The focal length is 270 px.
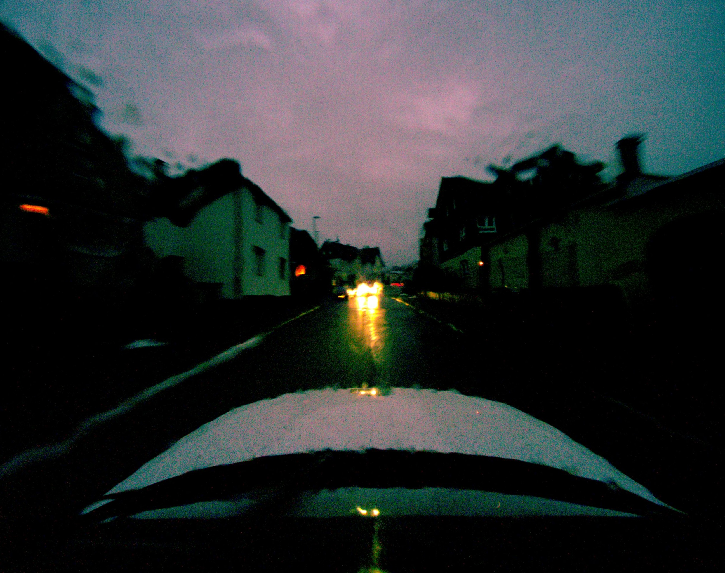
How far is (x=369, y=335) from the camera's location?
27.0 feet

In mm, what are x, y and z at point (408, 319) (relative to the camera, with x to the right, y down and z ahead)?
(1800, 1486, 11844)

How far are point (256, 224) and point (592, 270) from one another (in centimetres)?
1331

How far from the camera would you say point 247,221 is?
39.3ft

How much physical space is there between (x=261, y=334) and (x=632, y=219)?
10.5 m

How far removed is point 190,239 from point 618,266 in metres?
16.0

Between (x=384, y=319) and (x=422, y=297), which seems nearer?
(x=384, y=319)

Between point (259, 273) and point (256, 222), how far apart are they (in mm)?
2402

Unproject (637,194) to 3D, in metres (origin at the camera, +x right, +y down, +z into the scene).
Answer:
(6.52, -2.16, 6.55)

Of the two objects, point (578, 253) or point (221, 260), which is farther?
point (221, 260)

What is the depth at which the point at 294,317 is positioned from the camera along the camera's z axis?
12.5 m

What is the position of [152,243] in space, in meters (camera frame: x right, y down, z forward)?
(-9.15, -1.73, 11.53)

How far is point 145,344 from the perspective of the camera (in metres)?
6.75

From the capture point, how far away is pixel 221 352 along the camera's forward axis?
6158mm

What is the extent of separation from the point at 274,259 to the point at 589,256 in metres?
13.9

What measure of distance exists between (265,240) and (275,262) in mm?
1597

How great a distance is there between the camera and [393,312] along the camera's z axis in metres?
15.1

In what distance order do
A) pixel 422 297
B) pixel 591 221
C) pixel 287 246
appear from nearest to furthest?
pixel 591 221 → pixel 287 246 → pixel 422 297

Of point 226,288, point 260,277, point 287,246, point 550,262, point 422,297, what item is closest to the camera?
point 550,262

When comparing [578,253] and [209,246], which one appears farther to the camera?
[209,246]

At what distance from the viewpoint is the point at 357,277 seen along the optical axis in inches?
2569

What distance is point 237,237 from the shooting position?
11.6 meters

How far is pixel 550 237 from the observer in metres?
10.6
